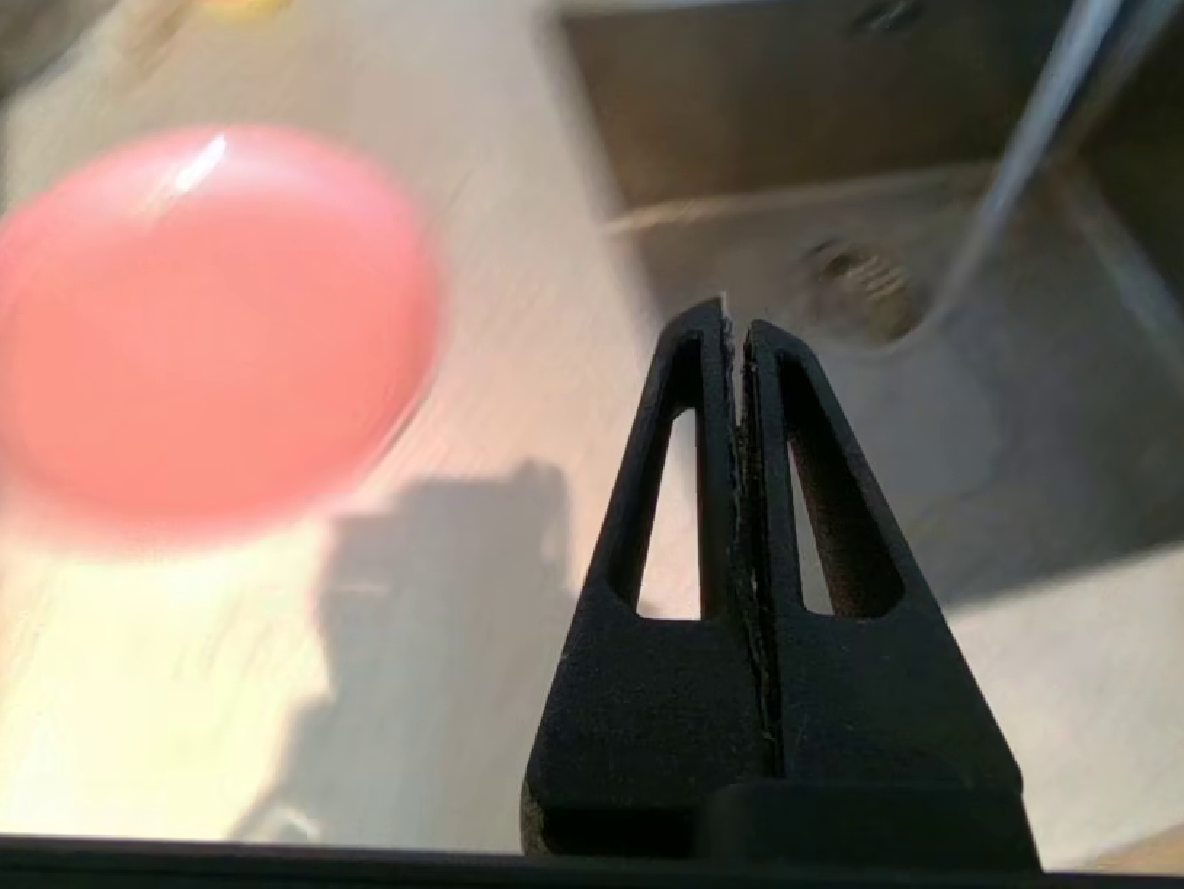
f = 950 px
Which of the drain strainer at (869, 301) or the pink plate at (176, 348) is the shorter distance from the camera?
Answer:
the pink plate
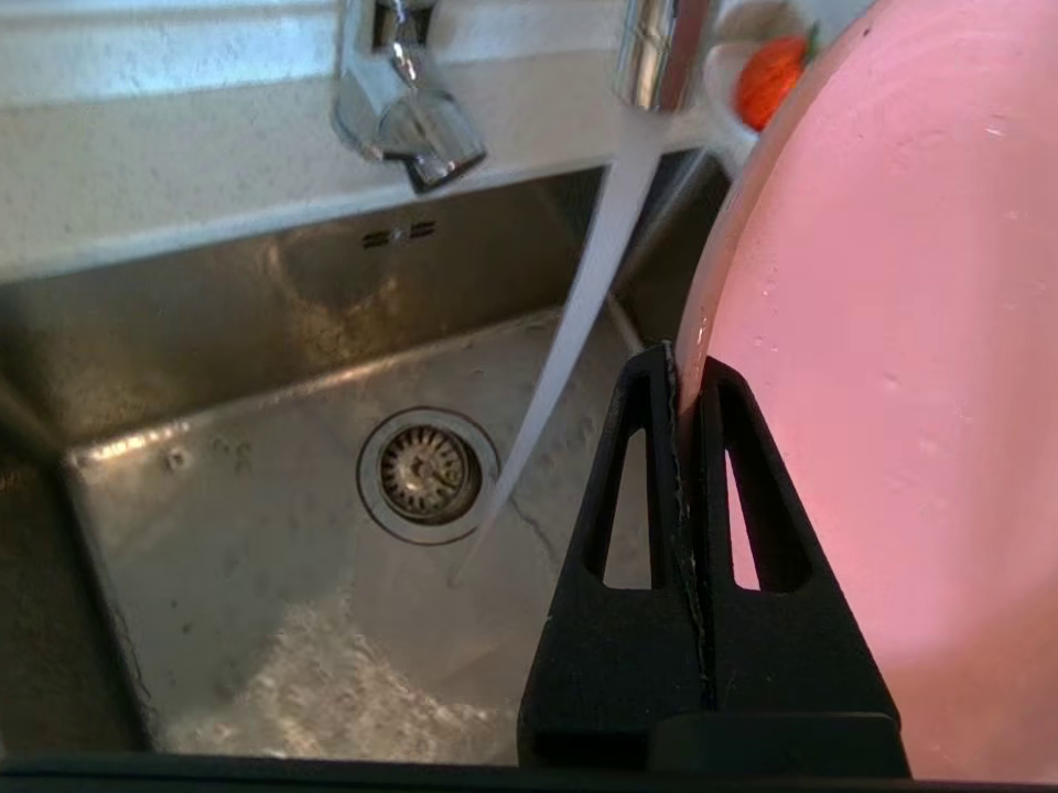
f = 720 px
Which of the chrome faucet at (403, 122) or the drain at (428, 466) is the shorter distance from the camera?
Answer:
the chrome faucet
